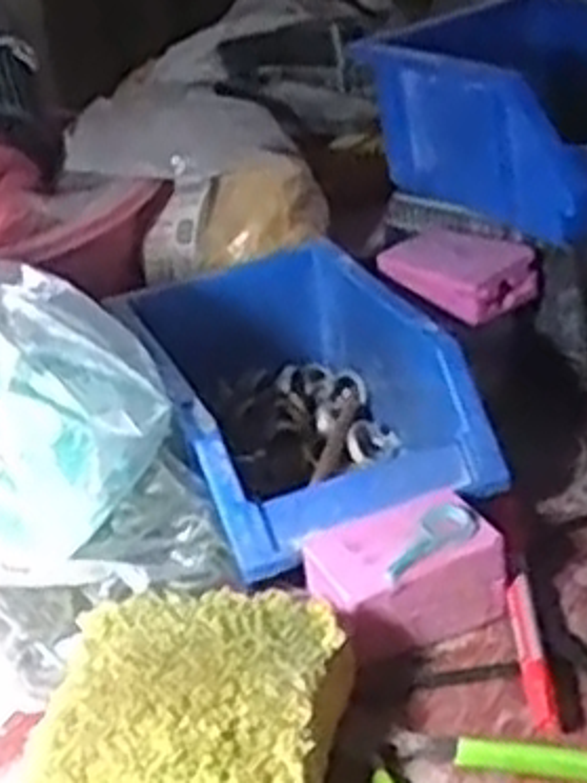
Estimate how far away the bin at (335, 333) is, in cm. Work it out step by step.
Edges: (183, 441), (456, 340)
Actual size: about 13.3 cm
Apparent size = sqrt((456 - 183)^2 + (441 - 340)^2) = 291 px
Focal length: about 1320 px
Distance from the camera = focal length * actual size / apparent size = 1320 * 13.3 / 291 = 60.3 cm
